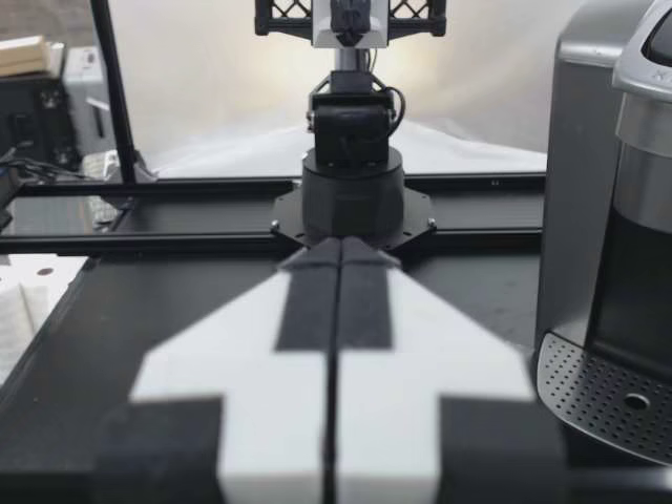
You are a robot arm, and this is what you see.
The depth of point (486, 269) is 29.9 in.
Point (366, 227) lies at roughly 30.2 in from the camera.
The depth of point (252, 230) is 32.2 in.
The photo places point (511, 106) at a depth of 42.0 in.
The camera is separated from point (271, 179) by 37.7 in.
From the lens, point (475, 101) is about 43.0 in away.
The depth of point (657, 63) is 15.3 in.
